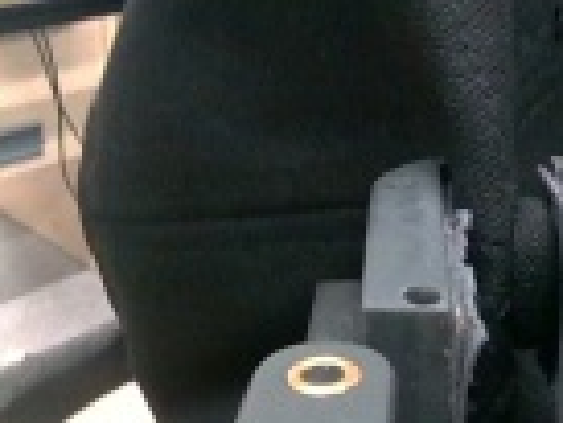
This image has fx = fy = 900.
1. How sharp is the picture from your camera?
Blurry and low-resolution
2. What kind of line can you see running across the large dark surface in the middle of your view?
A horizontal seam or crease
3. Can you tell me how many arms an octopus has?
An octopus has eight arms.
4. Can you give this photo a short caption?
Grey gripper parts against a dark cloth-like surface
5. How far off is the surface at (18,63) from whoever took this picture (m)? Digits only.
1.58
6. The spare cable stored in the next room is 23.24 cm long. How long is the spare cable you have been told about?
23.24 cm
